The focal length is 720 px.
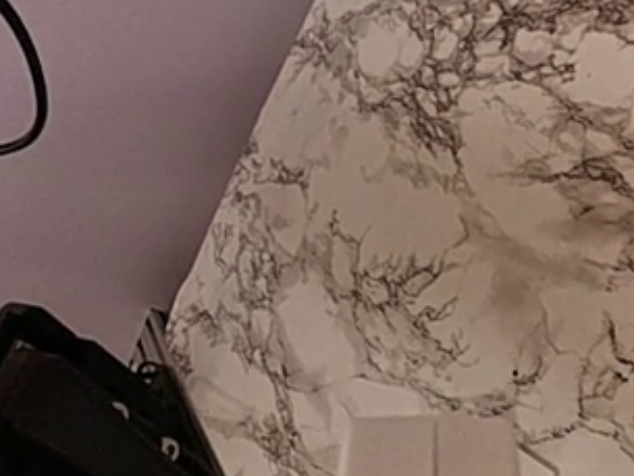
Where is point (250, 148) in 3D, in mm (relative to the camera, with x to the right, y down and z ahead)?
(-69, -92, 739)

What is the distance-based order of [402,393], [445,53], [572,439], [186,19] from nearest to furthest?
[572,439] < [402,393] < [445,53] < [186,19]

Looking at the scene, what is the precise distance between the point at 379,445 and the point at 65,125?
72.6 centimetres

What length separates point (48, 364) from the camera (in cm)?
15.9

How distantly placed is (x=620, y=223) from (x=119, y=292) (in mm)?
627

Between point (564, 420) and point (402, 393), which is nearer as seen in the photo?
point (564, 420)

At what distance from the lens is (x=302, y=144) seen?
624 mm

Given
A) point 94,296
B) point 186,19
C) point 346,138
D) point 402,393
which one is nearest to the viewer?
point 402,393

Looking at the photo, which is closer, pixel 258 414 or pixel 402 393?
pixel 402 393

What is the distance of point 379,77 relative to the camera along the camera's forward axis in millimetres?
545

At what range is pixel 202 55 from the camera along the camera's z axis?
2.495ft

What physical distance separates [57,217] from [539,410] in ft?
1.967

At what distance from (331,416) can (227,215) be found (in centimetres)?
32.0

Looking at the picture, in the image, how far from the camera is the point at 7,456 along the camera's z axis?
0.521 feet

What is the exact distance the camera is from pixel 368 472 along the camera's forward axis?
71 millimetres

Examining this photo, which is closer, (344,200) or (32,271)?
(344,200)

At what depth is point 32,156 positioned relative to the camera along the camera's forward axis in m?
0.728

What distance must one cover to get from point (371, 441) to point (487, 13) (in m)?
0.418

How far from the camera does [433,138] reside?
17.79 inches

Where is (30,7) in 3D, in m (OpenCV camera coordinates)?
(-0.304, -0.232, 0.682)

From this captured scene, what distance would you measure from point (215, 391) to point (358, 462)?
0.561 meters

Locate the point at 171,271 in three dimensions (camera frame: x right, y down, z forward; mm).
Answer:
(-168, 39, 820)

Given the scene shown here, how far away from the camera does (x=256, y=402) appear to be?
1.774 ft
